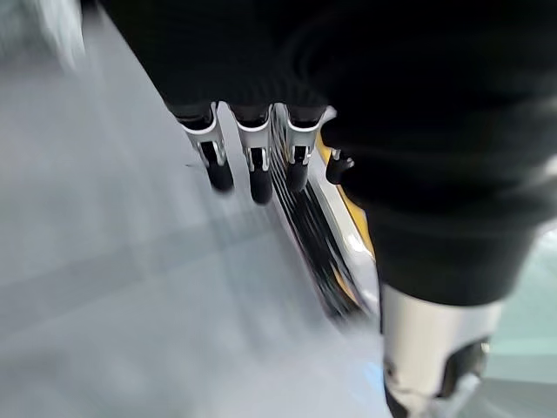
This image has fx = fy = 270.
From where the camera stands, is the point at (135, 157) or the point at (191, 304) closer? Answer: the point at (191, 304)
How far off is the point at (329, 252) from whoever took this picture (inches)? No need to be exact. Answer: roughly 14 inches
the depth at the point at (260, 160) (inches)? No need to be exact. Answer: roughly 6 inches
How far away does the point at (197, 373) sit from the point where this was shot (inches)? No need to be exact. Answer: roughly 15 inches
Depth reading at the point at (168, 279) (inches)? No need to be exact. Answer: roughly 17 inches
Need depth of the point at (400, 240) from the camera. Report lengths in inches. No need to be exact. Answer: roughly 3 inches
